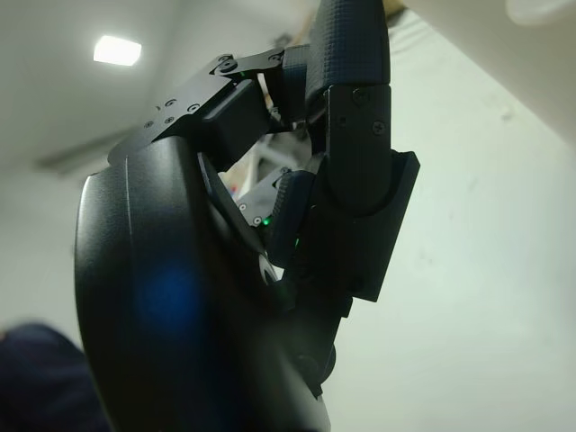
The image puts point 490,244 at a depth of 0.19 m.
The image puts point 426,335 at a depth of 0.21 m.
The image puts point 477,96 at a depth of 0.24 m.
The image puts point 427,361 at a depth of 0.21 m.
